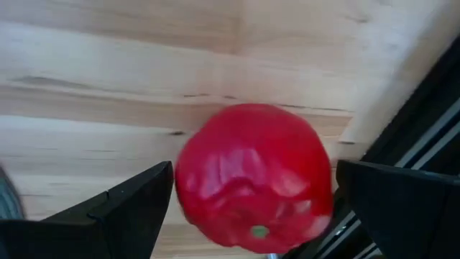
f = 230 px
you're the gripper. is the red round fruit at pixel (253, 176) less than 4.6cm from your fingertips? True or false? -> true
